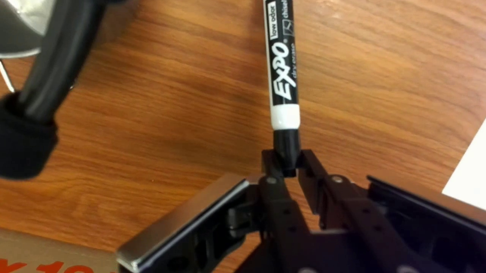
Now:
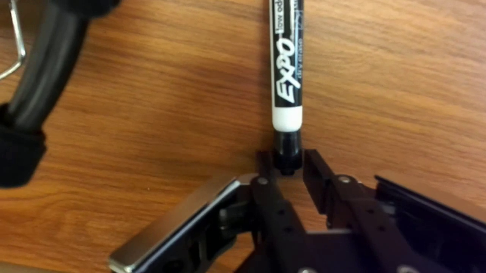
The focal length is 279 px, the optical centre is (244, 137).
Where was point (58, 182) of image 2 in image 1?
[77, 170]
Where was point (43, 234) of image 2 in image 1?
[60, 212]
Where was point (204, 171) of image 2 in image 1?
[200, 169]
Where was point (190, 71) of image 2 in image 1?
[195, 88]
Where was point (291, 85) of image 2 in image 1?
moved
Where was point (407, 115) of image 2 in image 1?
[369, 136]
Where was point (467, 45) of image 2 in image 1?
[420, 85]
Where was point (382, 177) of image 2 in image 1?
moved
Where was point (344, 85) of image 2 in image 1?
[321, 109]
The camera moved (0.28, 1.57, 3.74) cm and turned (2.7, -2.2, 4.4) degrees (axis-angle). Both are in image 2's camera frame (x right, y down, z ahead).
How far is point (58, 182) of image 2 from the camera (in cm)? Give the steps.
Same point in image 1: (77, 170)
Lens distortion: small
With the camera's turn undone = (77, 170) rotated by (-2.7, 2.2, -4.4) degrees = (93, 195)
Shift in x = 93 - 58 = 35 px
Pixels from centre = 93 - 244 = -151 px
Depth = (focal length × move right - pixels from centre × move ahead) / shift = (279 × 0.28 - (-151) × 3.74) / 35 = (78.12 - (-564.74)) / 35 = 642.86 / 35 = 18.4 cm
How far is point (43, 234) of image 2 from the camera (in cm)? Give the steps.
Same point in image 1: (60, 212)
Lens distortion: small
With the camera's turn undone = (60, 212) rotated by (-2.7, 2.2, -4.4) degrees = (79, 238)
Shift in x = 79 - 43 = 36 px
Pixels from centre = 79 - 244 = -165 px
Depth = (focal length × move right - pixels from centre × move ahead) / shift = (279 × 0.28 - (-165) × 3.74) / 36 = (78.12 - (-617.1)) / 36 = 695.22 / 36 = 19.3 cm
